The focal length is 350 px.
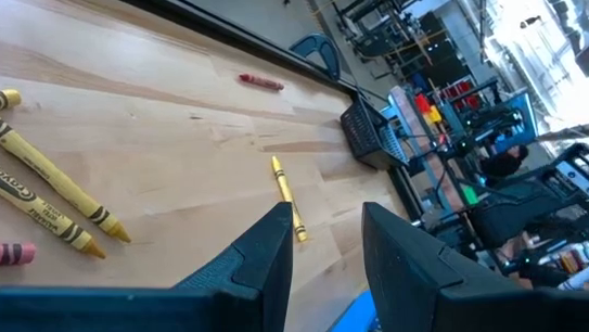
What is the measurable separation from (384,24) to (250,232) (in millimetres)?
5214

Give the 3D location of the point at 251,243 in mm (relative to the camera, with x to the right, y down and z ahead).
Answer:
(-9, 17, 76)

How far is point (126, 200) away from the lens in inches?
8.44

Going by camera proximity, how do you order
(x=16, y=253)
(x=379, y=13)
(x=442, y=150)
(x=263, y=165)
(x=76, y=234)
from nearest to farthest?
(x=16, y=253), (x=76, y=234), (x=263, y=165), (x=442, y=150), (x=379, y=13)

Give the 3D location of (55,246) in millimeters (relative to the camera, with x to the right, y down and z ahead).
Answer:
(-116, 39, 171)

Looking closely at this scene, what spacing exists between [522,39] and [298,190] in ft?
15.483

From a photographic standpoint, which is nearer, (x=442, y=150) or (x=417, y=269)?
(x=417, y=269)

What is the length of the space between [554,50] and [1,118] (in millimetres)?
4982

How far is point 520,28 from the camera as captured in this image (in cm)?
398.7

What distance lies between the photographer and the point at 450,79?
4.428 m

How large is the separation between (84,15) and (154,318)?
284mm

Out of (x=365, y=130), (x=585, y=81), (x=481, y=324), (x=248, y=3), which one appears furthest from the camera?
(x=585, y=81)

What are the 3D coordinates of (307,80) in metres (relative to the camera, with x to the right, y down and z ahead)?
(0.023, -0.146, 0.599)

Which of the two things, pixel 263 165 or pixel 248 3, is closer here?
pixel 263 165

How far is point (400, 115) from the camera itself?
1901 millimetres

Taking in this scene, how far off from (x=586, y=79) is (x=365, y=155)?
449.3 centimetres

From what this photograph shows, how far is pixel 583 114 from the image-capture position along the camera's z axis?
12.559ft

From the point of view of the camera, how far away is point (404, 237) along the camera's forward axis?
3.12 inches

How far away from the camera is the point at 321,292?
0.341 meters

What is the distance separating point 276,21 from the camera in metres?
3.653

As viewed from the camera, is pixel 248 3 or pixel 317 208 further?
pixel 248 3

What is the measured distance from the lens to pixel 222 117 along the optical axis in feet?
1.113

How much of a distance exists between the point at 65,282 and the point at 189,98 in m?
0.183
